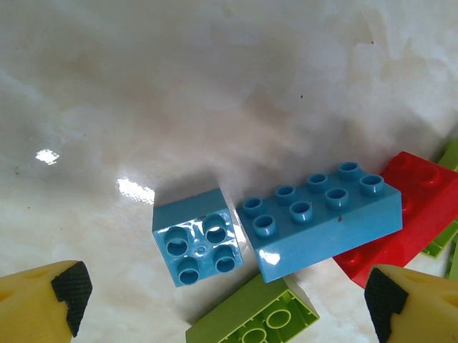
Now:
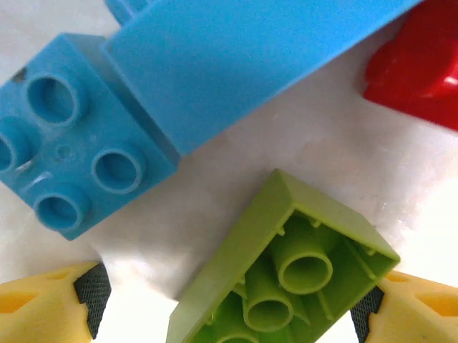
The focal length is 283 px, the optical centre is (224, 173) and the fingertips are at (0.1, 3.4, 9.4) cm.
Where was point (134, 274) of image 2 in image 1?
[172, 303]
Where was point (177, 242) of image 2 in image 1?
[206, 288]
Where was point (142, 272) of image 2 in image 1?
[176, 302]
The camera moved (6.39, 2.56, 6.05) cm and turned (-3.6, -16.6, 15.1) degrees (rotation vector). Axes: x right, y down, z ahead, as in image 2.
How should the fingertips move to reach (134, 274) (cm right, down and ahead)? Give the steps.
Match in image 1: (172, 303)
Lens distortion: small
With the camera's turn undone = (172, 303) rotated by (3.6, 16.6, -15.1) degrees = (287, 281)
Shift in x = 287 − 134 = 153 px
Pixels from centre = 287 − 224 = 63 px
Depth = (focal length × move right − pixels from centre × move ahead) ÷ shift = (283 × 6.39 − 63 × 6.05) ÷ 153 = (1808.37 − 381.15) ÷ 153 = 1427.22 ÷ 153 = 9.3 cm
Right of the camera = (x − centre x) × depth ÷ focal length = (134 − 224) × 9.3 ÷ 283 = -3.0 cm
Down from the camera = (y − centre y) × depth ÷ focal length = (274 − 173) × 9.3 ÷ 283 = 3.3 cm
From the fingertips = (right, down, depth) − fingertips = (-3.0, 3.3, 9.3) − (0.1, 3.4, 9.4) = (-3.1, -0.1, -0.1) cm
Would the fingertips close on that exact spot? maybe
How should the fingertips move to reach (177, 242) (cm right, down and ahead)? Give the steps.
Match in image 1: (206, 288)
Lens distortion: small
With the camera's turn undone = (206, 288) rotated by (3.6, 16.6, -15.1) degrees = (317, 262)
Shift in x = 317 − 177 = 140 px
Pixels from centre = 317 − 224 = 93 px
Depth = (focal length × move right − pixels from centre × move ahead) ÷ shift = (283 × 6.39 − 93 × 6.05) ÷ 140 = (1808.37 − 562.65) ÷ 140 = 1245.72 ÷ 140 = 8.9 cm
Right of the camera = (x − centre x) × depth ÷ focal length = (177 − 224) × 8.9 ÷ 283 = -1.5 cm
Down from the camera = (y − centre y) × depth ÷ focal length = (242 − 173) × 8.9 ÷ 283 = 2.2 cm
From the fingertips = (right, down, depth) − fingertips = (-1.5, 2.2, 8.9) − (0.1, 3.4, 9.4) = (-1.6, -1.2, -0.5) cm
Would the fingertips close on that exact spot? maybe
